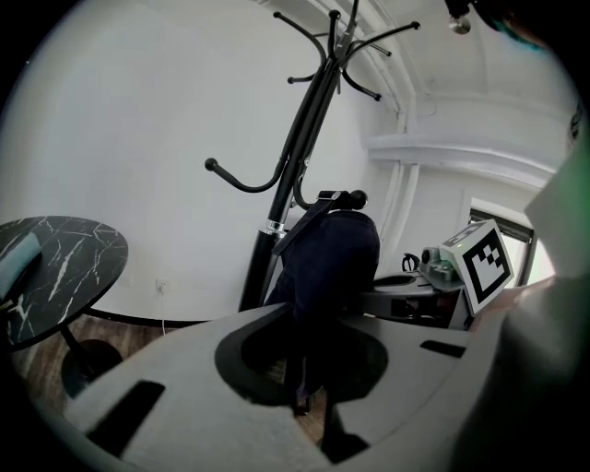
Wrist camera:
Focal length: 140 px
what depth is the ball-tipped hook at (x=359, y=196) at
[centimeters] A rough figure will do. 13 centimeters
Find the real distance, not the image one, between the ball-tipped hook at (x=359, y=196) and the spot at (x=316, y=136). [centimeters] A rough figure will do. 15 centimeters
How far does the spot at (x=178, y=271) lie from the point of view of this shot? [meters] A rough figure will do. 0.67 meters
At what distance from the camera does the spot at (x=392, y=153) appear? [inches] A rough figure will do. 46 inches
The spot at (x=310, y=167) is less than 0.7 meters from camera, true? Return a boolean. false
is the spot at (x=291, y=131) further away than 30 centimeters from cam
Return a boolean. false
